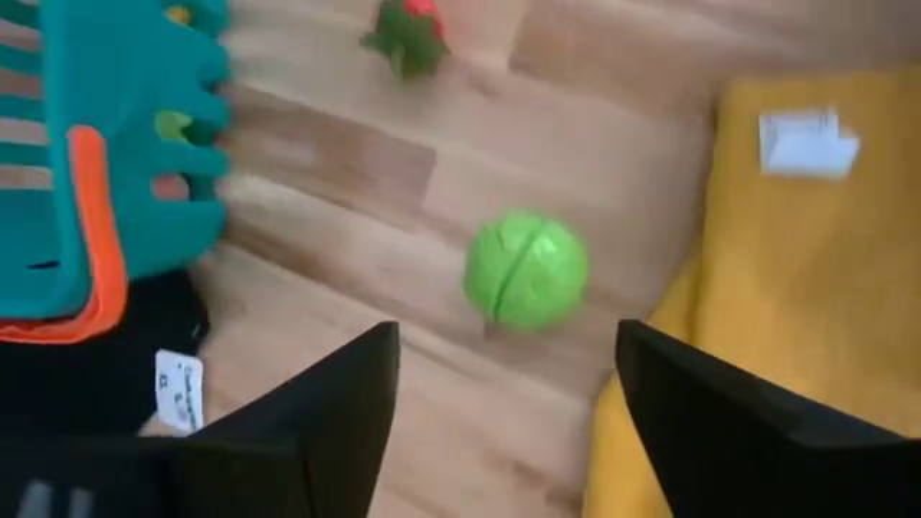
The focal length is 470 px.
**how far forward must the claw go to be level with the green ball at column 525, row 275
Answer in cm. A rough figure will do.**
The green ball at column 525, row 275: 7 cm.

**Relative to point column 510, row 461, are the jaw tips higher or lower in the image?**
The jaw tips are higher in the image.

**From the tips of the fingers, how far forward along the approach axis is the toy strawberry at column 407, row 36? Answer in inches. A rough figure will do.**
Roughly 5 in ahead of the tips.

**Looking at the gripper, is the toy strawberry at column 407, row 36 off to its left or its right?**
I'd say left.

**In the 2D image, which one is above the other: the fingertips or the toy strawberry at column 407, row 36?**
In the 2D image, the toy strawberry at column 407, row 36 is above the fingertips.

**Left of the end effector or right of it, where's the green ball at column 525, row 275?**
Right for the green ball at column 525, row 275.

